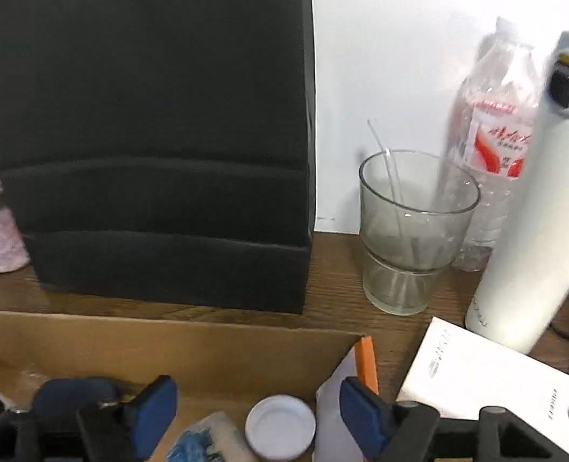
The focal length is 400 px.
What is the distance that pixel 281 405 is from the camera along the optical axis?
8.80 inches

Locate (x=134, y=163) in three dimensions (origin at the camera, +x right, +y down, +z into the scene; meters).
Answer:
(-0.100, -0.048, 0.256)

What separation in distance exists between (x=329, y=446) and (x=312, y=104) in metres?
0.206

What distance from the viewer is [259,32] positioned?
0.623ft

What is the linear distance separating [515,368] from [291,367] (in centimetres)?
15.3

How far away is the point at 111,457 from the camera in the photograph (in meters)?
0.061

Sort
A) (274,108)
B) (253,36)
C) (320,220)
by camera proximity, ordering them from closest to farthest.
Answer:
1. (253,36)
2. (274,108)
3. (320,220)

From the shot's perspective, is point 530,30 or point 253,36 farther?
point 530,30

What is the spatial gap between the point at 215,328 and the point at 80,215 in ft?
0.521

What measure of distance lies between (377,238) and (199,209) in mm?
122

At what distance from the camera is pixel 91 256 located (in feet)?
1.007

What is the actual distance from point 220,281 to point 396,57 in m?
0.227

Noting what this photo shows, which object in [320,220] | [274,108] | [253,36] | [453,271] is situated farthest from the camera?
[320,220]

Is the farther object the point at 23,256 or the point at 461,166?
the point at 23,256

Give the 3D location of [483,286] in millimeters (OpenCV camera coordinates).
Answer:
(143, 36, 259)

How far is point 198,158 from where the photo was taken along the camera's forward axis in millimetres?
246

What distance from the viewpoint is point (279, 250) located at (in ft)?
0.907

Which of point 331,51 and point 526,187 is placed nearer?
point 526,187

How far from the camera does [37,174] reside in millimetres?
266

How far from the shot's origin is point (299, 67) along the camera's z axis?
197 millimetres

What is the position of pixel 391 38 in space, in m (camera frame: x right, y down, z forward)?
(0.084, -0.153, 0.283)

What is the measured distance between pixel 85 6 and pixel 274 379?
259mm

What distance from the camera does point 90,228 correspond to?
0.294m
